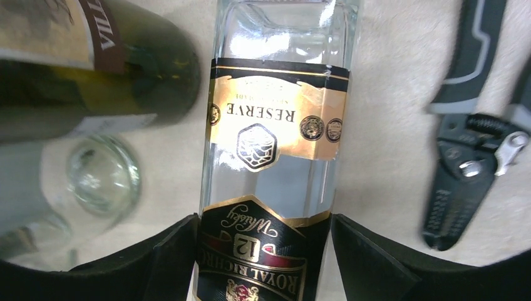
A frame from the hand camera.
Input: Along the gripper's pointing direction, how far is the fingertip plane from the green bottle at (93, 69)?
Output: 1.8 centimetres
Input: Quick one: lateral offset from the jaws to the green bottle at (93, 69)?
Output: left 6.8 centimetres
